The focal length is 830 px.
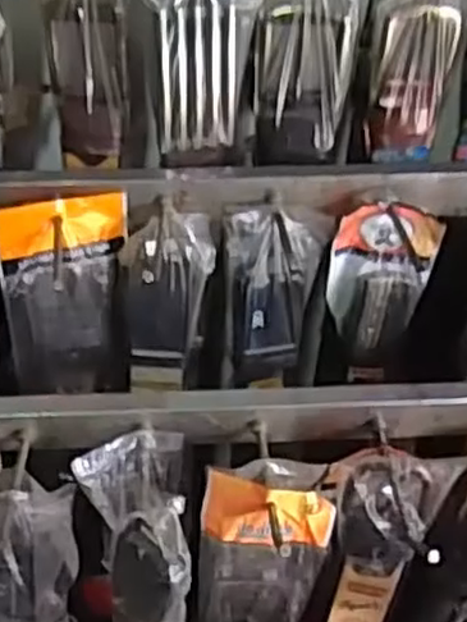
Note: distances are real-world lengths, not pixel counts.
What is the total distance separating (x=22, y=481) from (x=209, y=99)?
0.25 meters

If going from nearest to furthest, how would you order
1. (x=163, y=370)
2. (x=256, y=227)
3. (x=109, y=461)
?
(x=109, y=461)
(x=256, y=227)
(x=163, y=370)

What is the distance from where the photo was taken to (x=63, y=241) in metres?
0.50

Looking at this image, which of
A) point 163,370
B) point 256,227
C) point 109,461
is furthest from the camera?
point 163,370

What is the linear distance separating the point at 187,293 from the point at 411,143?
0.18 meters

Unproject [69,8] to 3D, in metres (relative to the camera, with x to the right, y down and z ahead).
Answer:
(-0.099, -0.182, 0.504)

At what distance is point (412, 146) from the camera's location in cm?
56.3

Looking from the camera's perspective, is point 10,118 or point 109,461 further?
point 10,118

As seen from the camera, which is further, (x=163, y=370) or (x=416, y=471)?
(x=163, y=370)

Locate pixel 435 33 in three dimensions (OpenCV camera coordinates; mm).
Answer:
(122, -168, 525)

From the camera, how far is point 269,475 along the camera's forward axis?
458 mm

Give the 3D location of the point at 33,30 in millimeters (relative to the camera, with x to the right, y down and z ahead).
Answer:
(-125, -175, 520)

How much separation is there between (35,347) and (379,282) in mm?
229

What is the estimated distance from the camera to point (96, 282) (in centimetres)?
53.5

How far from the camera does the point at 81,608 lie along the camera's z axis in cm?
51.8

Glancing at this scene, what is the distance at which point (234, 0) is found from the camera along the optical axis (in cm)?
48.5

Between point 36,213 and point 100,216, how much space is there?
40mm

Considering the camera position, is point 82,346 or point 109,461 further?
point 82,346

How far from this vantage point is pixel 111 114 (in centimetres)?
53.4

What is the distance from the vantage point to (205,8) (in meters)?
0.48

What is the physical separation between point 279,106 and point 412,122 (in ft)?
0.30

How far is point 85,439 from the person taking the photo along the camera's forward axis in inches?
19.23

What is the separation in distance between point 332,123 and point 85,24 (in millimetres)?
163
